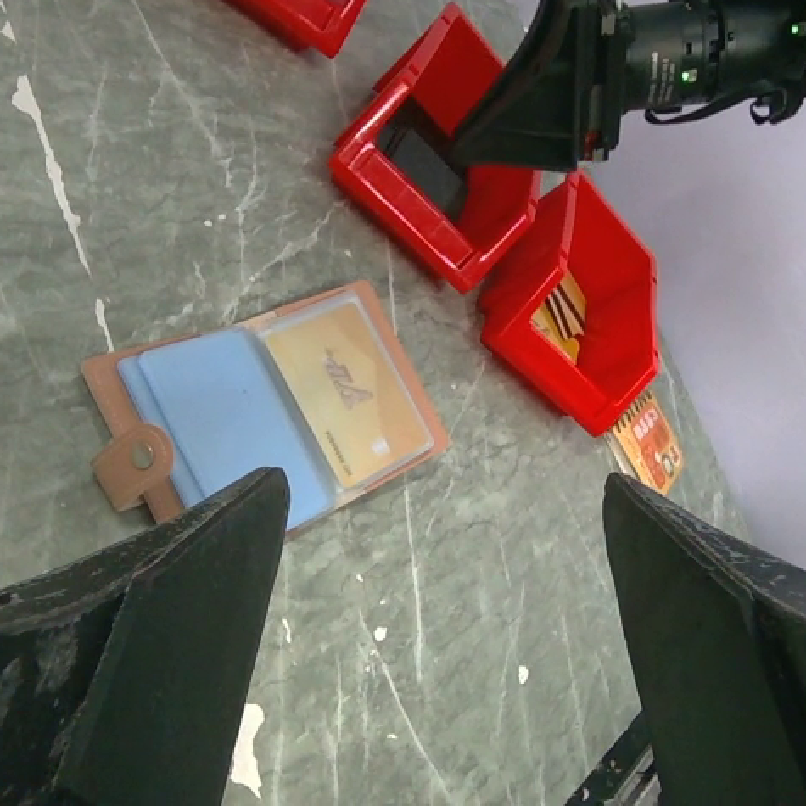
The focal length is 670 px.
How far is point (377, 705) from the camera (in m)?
0.310
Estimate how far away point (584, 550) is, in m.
0.477
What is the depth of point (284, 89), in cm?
42.8
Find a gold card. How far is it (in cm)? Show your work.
Pixel: (362, 416)
Endpoints: (307, 313), (390, 469)
Size in the image = √((390 − 307)² + (469 − 313)²) = 177 px
Real size ≈ 9.0 cm
Depth = focal length × real size ÷ size in the image = 670 × 9.0 ÷ 177 = 34.1 cm
